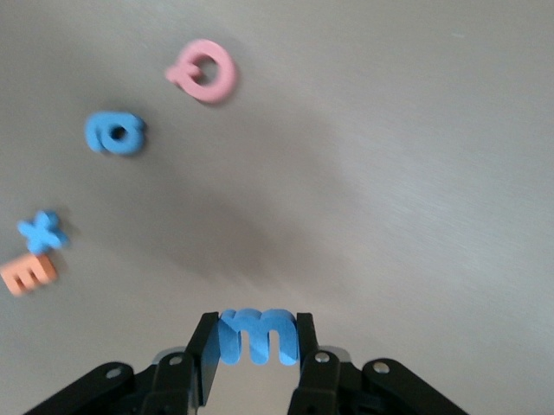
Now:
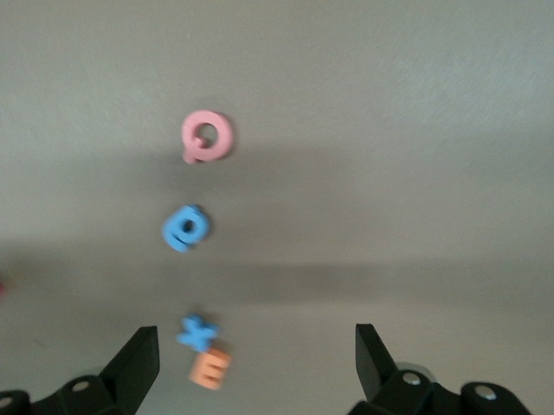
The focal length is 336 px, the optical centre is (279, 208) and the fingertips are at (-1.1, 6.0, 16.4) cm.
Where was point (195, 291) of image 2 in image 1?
[74, 195]
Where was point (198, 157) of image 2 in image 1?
[181, 84]
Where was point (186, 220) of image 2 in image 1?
[120, 126]
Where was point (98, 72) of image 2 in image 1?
out of view
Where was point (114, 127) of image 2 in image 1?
out of view
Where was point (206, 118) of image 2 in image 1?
[217, 56]
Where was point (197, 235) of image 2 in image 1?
[121, 148]
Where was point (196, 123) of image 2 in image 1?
[204, 52]
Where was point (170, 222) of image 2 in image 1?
[103, 117]
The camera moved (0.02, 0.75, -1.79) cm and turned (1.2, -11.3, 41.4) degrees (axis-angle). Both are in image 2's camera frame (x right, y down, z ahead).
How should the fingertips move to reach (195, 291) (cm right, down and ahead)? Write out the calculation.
Match in image 1: (74, 195)
Lens distortion: small
With the camera's turn undone = (74, 195) rotated by (-1.2, 11.3, -41.4) degrees = (191, 308)
Parallax in y = 308 - 291 = 17 px
Pixels from centre = 308 - 208 = 100 px
Depth = (focal length * move down - pixels from centre * move ahead) / parallax = (336 * 0.75 - 100 * (-1.79)) / 17 = (252 - (-179)) / 17 = 431 / 17 = 25.4 cm
Right of the camera = (x - centre x) * depth / focal length = (195 - 279) * 25.4 / 336 = -6.3 cm
Down from the camera = (y - centre y) * depth / focal length = (291 - 208) * 25.4 / 336 = 6.3 cm
Offset = (right, down, depth) - fingertips = (-6.3, 6.3, 25.4) - (-1.1, 6.0, 16.4) = (-5.2, 0.3, 9.0) cm
Would the fingertips close on that exact spot? no
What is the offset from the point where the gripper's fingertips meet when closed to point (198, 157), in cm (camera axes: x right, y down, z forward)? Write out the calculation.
Match in image 1: (181, 84)
Lens distortion: small
With the camera's turn undone = (181, 84) rotated by (-1.2, 11.3, -41.4) degrees = (194, 166)
Parallax in y = 166 - 157 = 9 px, too small to triangulate
Depth: about 22.5 cm
Right of the camera = (x - centre x) * depth / focal length = (198 - 279) * 22.5 / 336 = -5.4 cm
Down from the camera = (y - centre y) * depth / focal length = (157 - 208) * 22.5 / 336 = -3.4 cm
Offset = (right, down, depth) - fingertips = (-5.4, -3.4, 22.5) - (-1.1, 6.0, 16.4) = (-4.3, -9.4, 6.1) cm
Would the fingertips close on that exact spot? no
